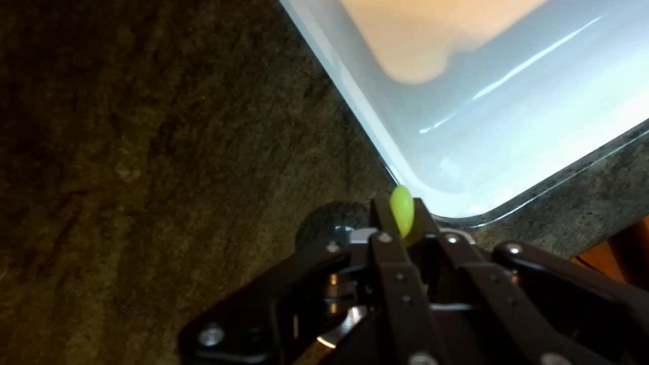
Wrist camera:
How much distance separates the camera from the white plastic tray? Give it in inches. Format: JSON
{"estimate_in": 21.1}
